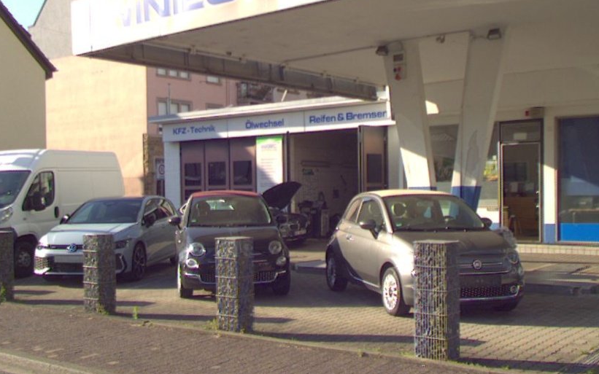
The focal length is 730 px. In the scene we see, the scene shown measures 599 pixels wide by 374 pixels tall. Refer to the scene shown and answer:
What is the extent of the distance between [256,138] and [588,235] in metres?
10.1

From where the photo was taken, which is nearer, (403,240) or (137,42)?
(403,240)

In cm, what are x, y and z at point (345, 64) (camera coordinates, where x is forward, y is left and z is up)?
(1473, -89, 238)

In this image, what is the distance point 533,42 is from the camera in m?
13.2

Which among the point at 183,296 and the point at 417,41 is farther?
the point at 417,41

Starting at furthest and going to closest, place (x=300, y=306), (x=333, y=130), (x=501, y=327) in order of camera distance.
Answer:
(x=333, y=130)
(x=300, y=306)
(x=501, y=327)

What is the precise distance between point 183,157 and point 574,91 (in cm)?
1312

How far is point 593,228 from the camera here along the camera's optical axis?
16511 mm

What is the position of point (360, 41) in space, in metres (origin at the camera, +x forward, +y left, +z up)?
(12.63, -1.03, 2.42)

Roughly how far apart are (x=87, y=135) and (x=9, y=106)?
10.1m

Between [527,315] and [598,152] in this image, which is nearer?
[527,315]

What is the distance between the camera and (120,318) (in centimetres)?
902

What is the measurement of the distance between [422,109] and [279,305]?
4.62 metres

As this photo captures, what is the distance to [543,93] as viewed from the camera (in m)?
16.5

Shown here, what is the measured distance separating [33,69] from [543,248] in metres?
26.8

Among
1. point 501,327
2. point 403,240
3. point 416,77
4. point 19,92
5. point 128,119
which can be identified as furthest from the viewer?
point 128,119

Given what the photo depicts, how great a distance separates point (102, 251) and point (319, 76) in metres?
7.61

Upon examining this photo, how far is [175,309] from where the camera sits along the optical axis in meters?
9.48

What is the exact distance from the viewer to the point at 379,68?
15.4 m

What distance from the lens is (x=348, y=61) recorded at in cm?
1446

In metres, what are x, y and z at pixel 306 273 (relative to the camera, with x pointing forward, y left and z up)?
(13.14, -0.11, -1.51)

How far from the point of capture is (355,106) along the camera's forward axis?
20462mm

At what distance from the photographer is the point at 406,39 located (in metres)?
12.5
